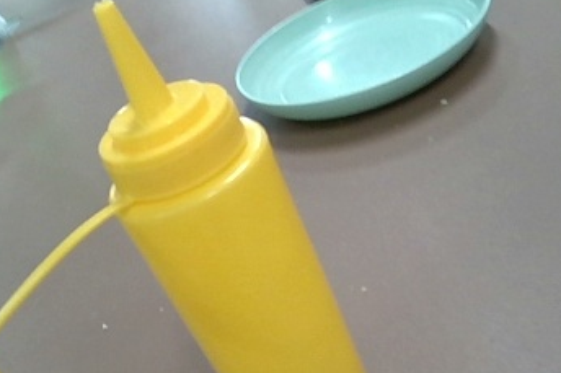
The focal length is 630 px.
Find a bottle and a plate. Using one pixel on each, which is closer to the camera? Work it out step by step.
Bottle: at (201, 199), depth ~ 15.6 cm
Plate: at (367, 44), depth ~ 50.3 cm
Depths: 15.6 < 50.3
Closer: bottle
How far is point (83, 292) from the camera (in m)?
0.404
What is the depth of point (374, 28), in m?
0.521
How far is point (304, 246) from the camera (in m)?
0.185
